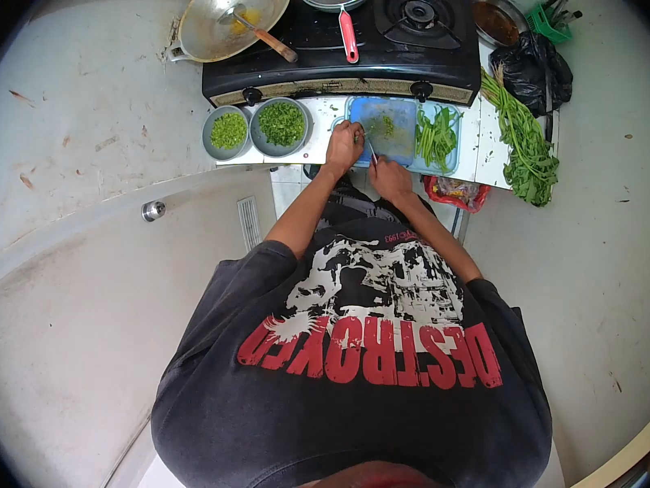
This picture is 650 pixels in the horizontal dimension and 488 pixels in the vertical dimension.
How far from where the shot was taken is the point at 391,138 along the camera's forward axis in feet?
1.917

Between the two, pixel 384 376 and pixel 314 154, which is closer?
pixel 384 376

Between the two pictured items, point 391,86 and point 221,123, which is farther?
point 221,123

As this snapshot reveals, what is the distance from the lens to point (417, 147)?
1.921 ft

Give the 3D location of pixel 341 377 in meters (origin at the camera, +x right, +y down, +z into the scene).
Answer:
(0.013, 0.115, 0.194)

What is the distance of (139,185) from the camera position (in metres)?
0.440

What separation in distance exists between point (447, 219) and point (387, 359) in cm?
143.3

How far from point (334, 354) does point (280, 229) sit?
247 millimetres

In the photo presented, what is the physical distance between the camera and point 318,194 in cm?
48.4

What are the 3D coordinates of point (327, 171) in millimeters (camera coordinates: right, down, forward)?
(4, -155, 520)

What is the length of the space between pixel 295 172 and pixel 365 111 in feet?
3.198

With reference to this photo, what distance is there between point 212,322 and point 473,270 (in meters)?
0.406

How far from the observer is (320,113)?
61.7 cm

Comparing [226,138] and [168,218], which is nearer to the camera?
[226,138]

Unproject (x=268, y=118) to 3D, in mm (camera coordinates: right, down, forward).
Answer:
(-151, -334, 593)

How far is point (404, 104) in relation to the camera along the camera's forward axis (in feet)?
1.782

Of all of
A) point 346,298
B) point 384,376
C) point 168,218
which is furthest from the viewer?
point 168,218

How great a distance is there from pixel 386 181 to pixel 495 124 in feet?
1.297

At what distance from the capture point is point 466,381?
183 mm

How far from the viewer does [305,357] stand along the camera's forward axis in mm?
213

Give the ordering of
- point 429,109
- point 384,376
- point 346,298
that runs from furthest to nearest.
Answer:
point 429,109 → point 346,298 → point 384,376

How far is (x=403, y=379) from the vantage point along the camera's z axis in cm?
18.8

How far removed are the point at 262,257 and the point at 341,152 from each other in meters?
0.305
